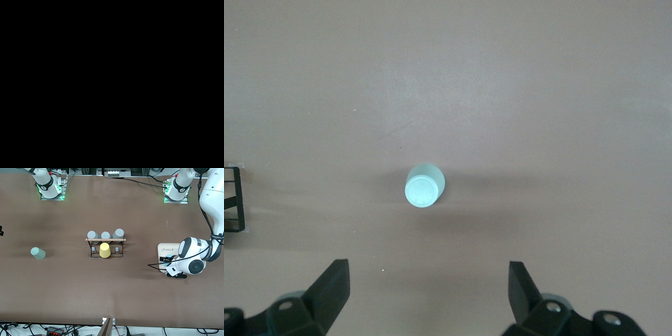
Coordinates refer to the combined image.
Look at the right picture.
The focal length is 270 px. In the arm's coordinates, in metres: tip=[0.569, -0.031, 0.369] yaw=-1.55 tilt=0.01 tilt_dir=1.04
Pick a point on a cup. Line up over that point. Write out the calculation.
Cup: pixel (423, 185)
Going straight down, the gripper lands at: (444, 180)
Offset right in the picture ≈ -0.032 m
Offset up in the picture ≈ 0.002 m
Picture right, in the arm's axes = (cos(yaw), sin(yaw)) = (cos(-1.55), sin(-1.55)) = (0.021, -1.000)
Picture up, in the arm's axes = (-sin(yaw), cos(yaw)) = (1.000, 0.021)
Move = offset right × picture right + offset up × picture up = -0.032 × (0.021, -1.000) + 0.002 × (1.000, 0.021) = (0.001, 0.032) m
Goal = tip + move = (0.569, -0.031) + (0.001, 0.032) = (0.570, 0.001) m
Distance to move = √(0.001² + 0.032²) = 0.032 m
Already lined up (within 0.02 m)? 0.032 ≥ 0.02, so no
